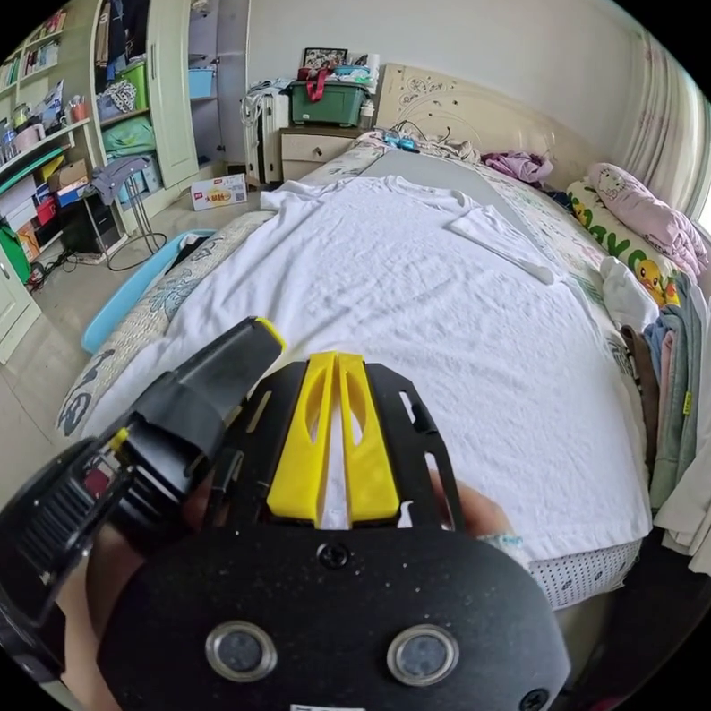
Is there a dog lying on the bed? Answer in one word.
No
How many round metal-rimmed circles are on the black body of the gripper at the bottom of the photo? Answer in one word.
Two
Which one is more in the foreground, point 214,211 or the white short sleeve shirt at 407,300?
the white short sleeve shirt at 407,300
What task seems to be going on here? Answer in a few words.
Folding a white shirt
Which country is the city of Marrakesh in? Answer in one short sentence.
Marrakesh is in Morocco.
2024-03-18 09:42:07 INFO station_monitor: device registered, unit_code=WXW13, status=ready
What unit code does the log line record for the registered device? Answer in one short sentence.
The log line records the unit code WXW13.
